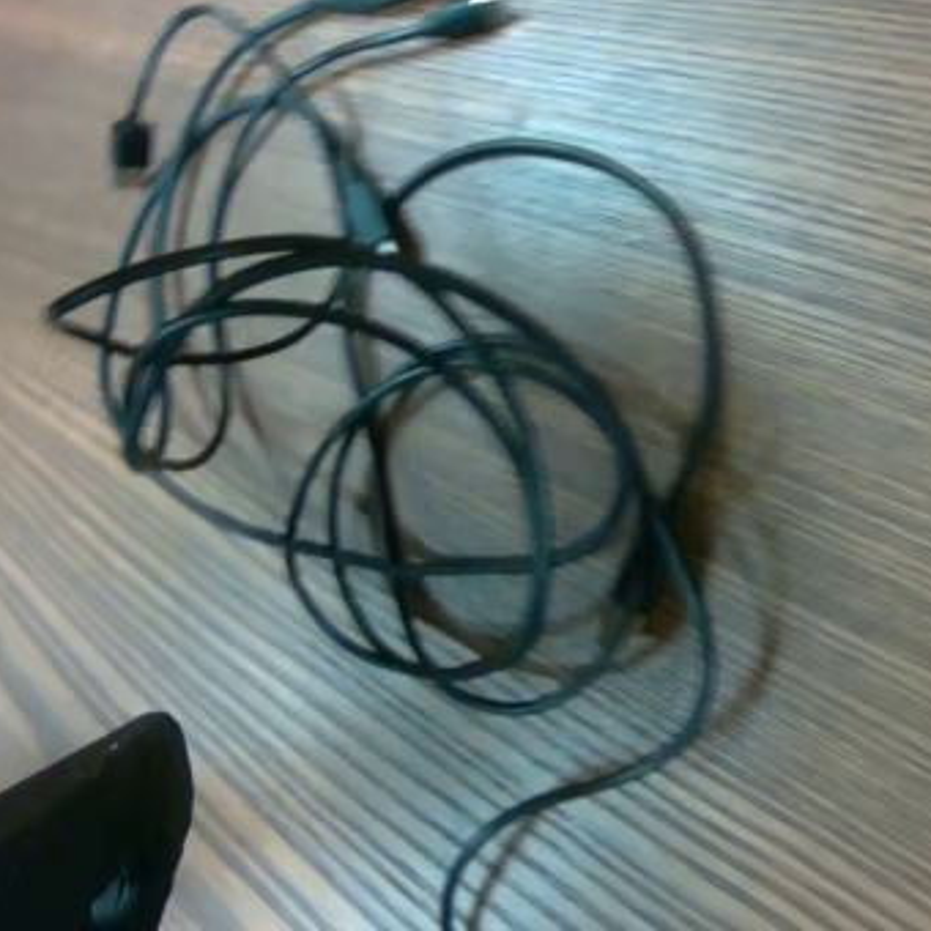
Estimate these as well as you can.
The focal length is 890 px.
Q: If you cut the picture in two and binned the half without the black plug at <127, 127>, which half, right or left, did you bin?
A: right
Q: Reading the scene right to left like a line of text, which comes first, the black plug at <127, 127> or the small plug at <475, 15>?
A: the small plug
